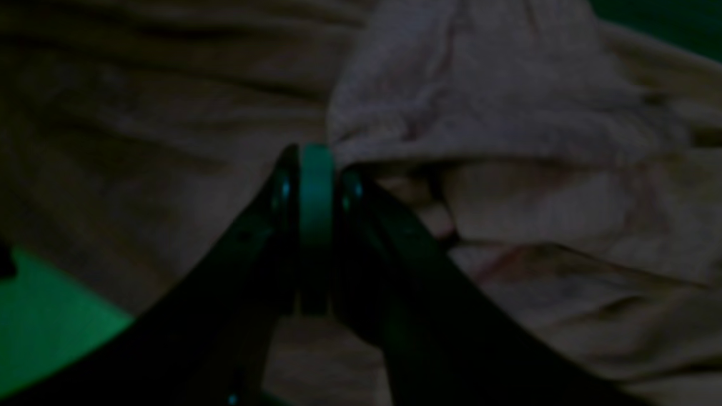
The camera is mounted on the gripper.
> i need the depth for the spot at pixel (x=500, y=177)
Report lengths in metres. Reply in plain English.
Around 0.17 m.
> What depth does the camera see the spot at pixel (x=152, y=66) at? Report lengths in metres. Reply in plain English.
It's about 0.20 m away.
> Which one is more in the foreground, the spot at pixel (x=480, y=174) or the spot at pixel (x=222, y=162)? Reply in plain English.
I'd say the spot at pixel (x=480, y=174).
> Distance of the spot at pixel (x=112, y=202) from the lens? Report lengths in metres. Reply in plain English.
It's 0.21 m away.
